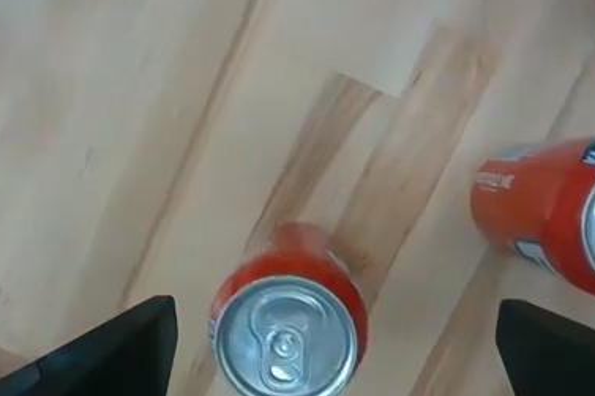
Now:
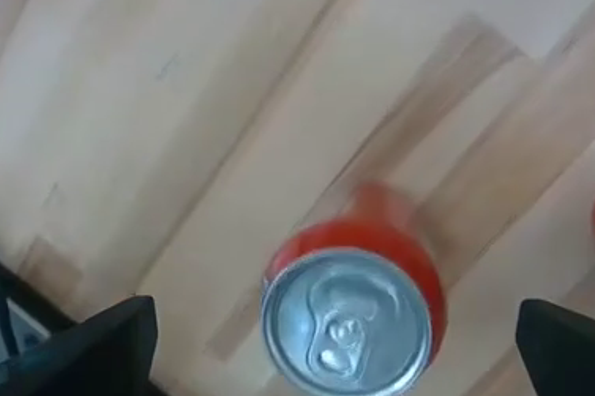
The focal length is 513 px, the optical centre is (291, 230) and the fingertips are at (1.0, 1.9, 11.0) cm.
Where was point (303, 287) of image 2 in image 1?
[244, 318]
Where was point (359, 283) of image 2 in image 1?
[288, 303]
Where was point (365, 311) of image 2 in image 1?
[298, 324]
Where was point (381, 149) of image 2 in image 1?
[288, 194]
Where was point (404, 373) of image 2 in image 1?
[343, 366]
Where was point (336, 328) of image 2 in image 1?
[279, 345]
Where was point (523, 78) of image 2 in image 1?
[387, 113]
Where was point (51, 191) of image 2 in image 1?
out of view
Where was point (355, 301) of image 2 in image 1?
[289, 318]
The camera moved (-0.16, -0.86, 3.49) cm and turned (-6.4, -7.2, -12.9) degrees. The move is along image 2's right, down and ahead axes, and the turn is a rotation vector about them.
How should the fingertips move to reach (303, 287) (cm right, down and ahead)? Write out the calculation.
Match in image 1: (244, 318)
Lens distortion: small
Without the rotation = (244, 318) rotated by (6.4, 7.2, 12.9) degrees = (297, 255)
Parallax in y = 255 − 287 = -32 px
Pixels from centre = 255 − 230 = 25 px
Depth = (focal length × move down − pixels from centre × move ahead) ÷ parallax = (513 × (-0.86) − 25 × 3.49) ÷ (-32) = (-441.18 − 87.25) ÷ (-32) = -528.43 ÷ (-32) = 16.5 cm
Right of the camera = (x − centre x) × depth ÷ focal length = (303 − 291) × 16.5 ÷ 513 = 0.4 cm
Down from the camera = (y − centre y) × depth ÷ focal length = (287 − 230) × 16.5 ÷ 513 = 1.8 cm
Offset = (right, down, depth) − fingertips = (0.4, 1.8, 16.5) − (1.0, 1.9, 11.0) = (-0.6, -0.1, 5.5) cm
Between the fingers? no
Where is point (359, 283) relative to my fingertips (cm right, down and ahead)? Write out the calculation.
Match in image 1: (288, 303)
Lens distortion: small
Without the rotation = (288, 303) rotated by (6.4, 7.2, 12.9) degrees = (342, 251)
Parallax in y = 251 − 283 = -32 px
Pixels from centre = 251 − 230 = 21 px
Depth = (focal length × move down − pixels from centre × move ahead) ÷ parallax = (513 × (-0.86) − 21 × 3.49) ÷ (-32) = (-441.18 − 73.29) ÷ (-32) = -514.47 ÷ (-32) = 16.1 cm
Right of the camera = (x − centre x) × depth ÷ focal length = (359 − 291) × 16.1 ÷ 513 = 2.1 cm
Down from the camera = (y − centre y) × depth ÷ focal length = (283 − 230) × 16.1 ÷ 513 = 1.7 cm
Offset = (right, down, depth) − fingertips = (2.1, 1.7, 16.1) − (1.0, 1.9, 11.0) = (1.1, -0.2, 5.1) cm
Between the fingers? no
